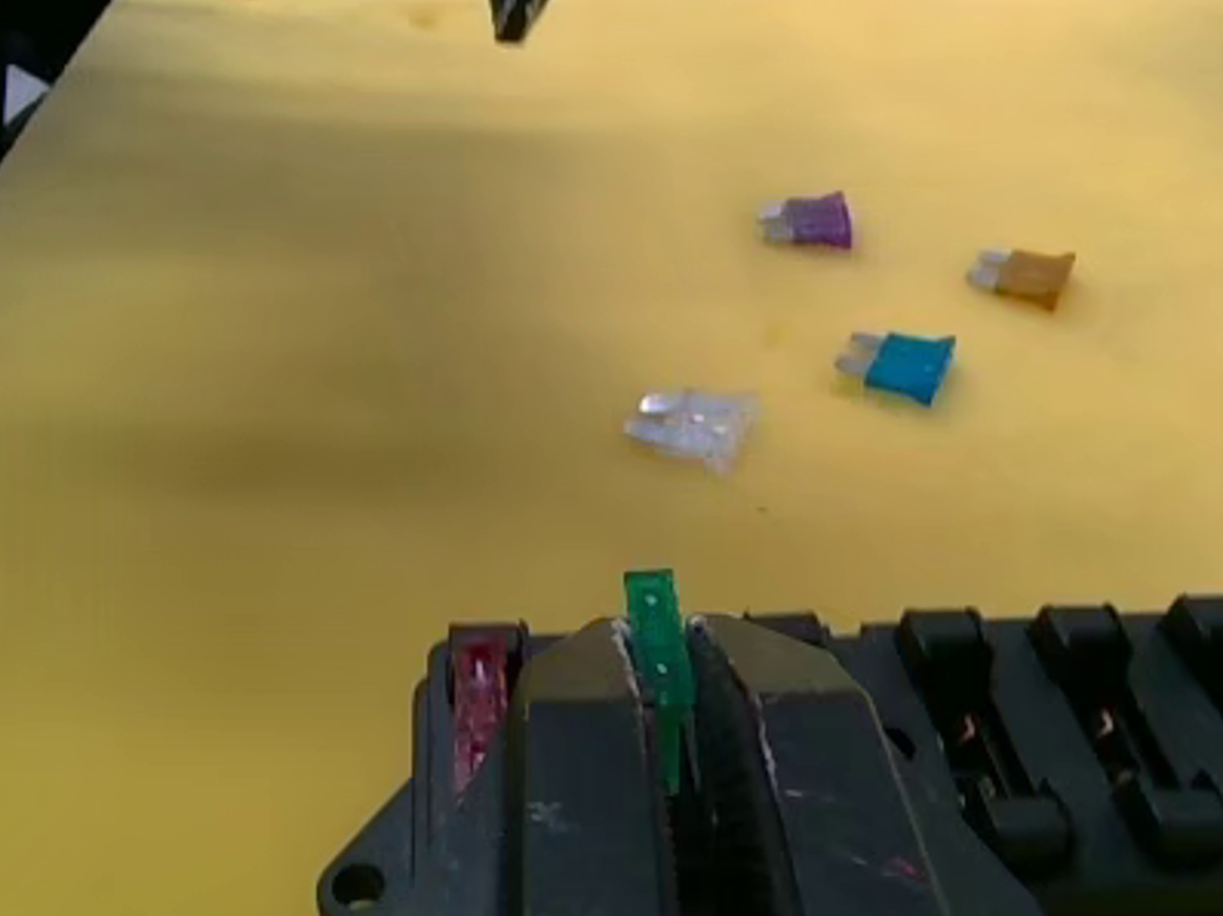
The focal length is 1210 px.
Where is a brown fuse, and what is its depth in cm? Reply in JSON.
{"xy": [1018, 278], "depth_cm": 24.3}
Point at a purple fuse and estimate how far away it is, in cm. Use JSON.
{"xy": [809, 219], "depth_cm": 25.9}
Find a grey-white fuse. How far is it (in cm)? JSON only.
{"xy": [689, 422], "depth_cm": 20.5}
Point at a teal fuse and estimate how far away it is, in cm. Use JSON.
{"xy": [904, 367], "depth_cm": 21.5}
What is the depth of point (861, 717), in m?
0.08
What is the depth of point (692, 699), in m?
0.10
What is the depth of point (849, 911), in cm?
6.3
